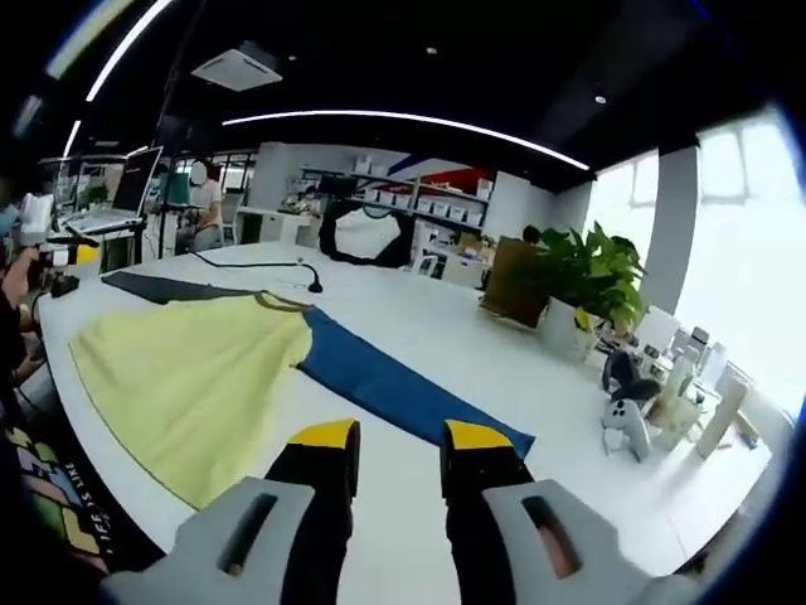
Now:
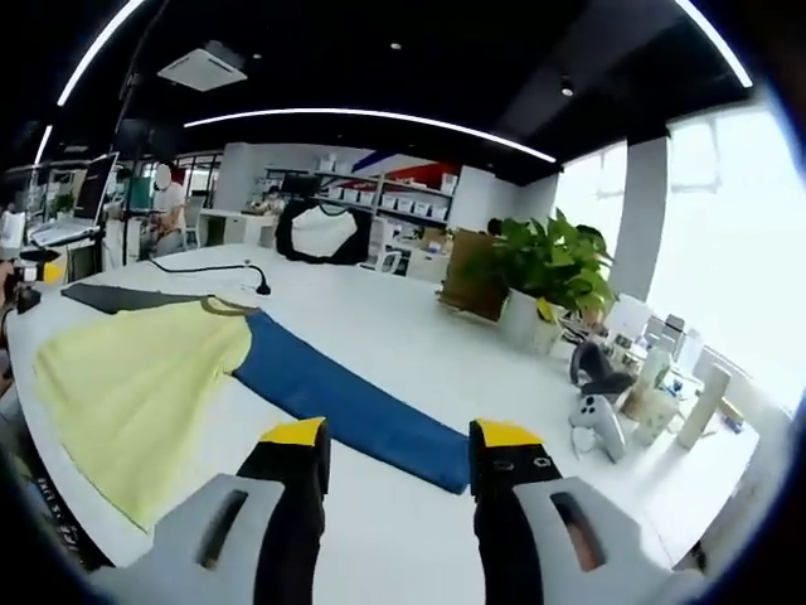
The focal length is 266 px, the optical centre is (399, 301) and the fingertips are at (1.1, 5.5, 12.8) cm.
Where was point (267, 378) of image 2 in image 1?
[332, 372]
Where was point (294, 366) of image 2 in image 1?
[356, 361]
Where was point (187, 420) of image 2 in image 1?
[256, 409]
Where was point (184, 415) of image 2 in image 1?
[253, 404]
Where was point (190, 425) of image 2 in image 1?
[261, 414]
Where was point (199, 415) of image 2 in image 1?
[268, 405]
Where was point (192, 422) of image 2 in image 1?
[262, 412]
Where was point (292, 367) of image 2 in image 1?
[355, 363]
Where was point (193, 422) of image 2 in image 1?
[263, 412]
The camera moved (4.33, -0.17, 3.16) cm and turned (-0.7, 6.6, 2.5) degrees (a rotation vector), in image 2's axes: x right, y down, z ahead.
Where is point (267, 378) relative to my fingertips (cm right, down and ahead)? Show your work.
In image 1: (332, 372)
Lens distortion: too large to triangulate
Depth by eye ~ 29.5 cm
Right of the camera ~ -16.6 cm
Down from the camera ~ 9.7 cm
From the fingertips = (right, down, depth) - fingertips = (-16.6, 9.7, 29.5) - (1.1, 5.5, 12.8) = (-17.7, 4.2, 16.7) cm
Between the fingers? no
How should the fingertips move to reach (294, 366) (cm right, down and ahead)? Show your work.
In image 1: (356, 361)
Lens distortion: too large to triangulate
Depth by eye ~ 34.0 cm
Right of the camera ~ -14.6 cm
Down from the camera ~ 9.0 cm
From the fingertips = (right, down, depth) - fingertips = (-14.6, 9.0, 34.0) - (1.1, 5.5, 12.8) = (-15.7, 3.5, 21.2) cm
Between the fingers? no
